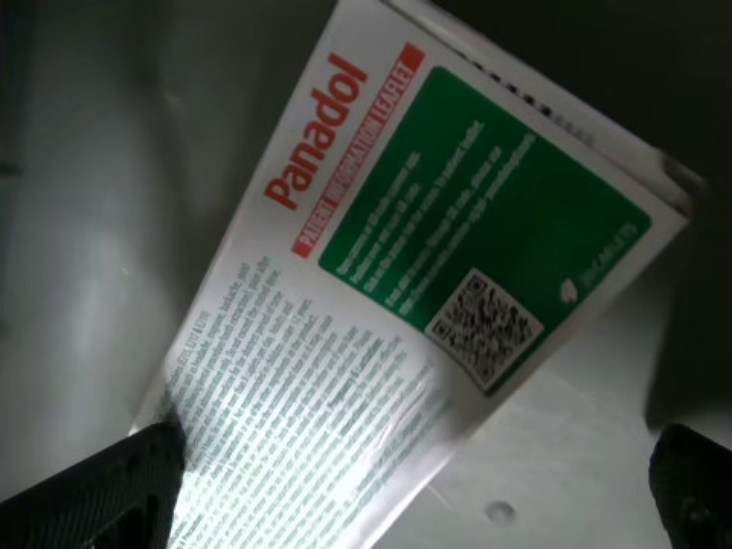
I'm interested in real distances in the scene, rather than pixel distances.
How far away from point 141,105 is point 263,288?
3.7 centimetres

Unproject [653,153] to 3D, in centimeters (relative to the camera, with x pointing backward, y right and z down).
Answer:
(-7.1, 4.4, -1.8)

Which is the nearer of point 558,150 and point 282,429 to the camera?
point 558,150

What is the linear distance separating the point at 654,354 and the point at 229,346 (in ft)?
0.262

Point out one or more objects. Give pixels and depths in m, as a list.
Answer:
- Panadol pack [409, 261]: 0.085 m

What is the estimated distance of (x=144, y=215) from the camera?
3.78 inches

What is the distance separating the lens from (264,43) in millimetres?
80

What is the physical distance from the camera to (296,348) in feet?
0.314

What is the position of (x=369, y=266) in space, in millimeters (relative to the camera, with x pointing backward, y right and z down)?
(-87, 1, -1)

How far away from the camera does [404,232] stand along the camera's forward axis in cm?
8.3

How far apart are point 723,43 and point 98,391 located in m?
0.134

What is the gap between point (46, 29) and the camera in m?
0.087

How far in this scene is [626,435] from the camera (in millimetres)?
91

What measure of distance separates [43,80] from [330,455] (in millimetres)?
86

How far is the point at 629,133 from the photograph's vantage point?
0.071 m

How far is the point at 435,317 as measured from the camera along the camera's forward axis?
3.42 inches

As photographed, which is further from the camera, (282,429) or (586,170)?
(282,429)
